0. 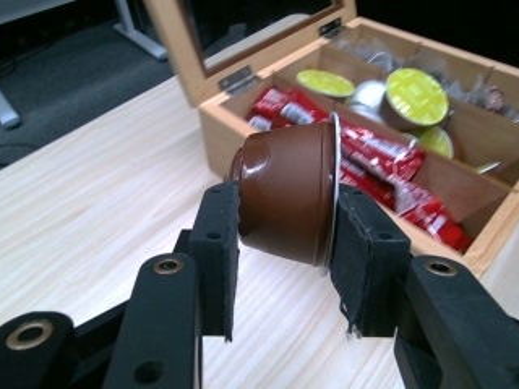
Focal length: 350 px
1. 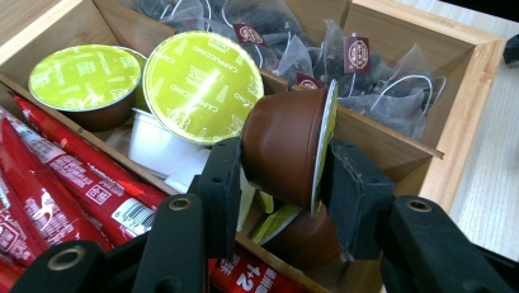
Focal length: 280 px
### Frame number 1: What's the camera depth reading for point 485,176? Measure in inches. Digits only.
7

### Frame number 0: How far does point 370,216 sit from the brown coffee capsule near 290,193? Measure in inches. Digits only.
1

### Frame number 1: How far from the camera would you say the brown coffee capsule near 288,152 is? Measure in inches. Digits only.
3

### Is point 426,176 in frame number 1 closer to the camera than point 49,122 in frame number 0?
yep

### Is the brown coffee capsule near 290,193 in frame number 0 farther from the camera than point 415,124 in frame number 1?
nope

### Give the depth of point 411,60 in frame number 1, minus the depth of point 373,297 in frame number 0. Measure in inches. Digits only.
3

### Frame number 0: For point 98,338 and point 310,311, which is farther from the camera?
point 310,311

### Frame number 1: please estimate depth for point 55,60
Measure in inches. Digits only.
6

